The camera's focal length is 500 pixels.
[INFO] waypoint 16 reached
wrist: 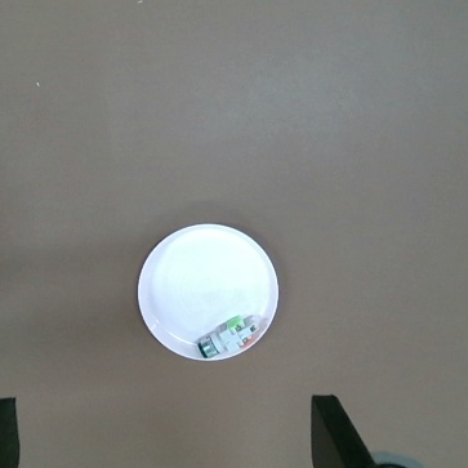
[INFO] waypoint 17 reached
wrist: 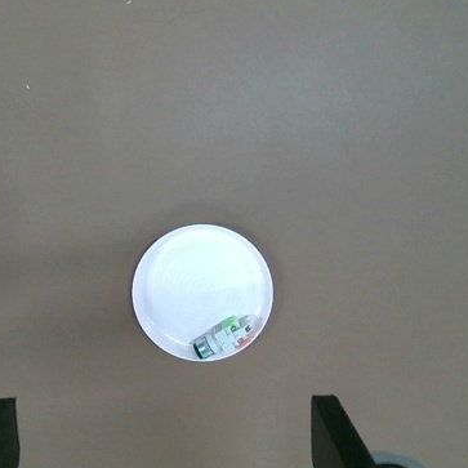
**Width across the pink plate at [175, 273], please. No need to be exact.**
182 mm

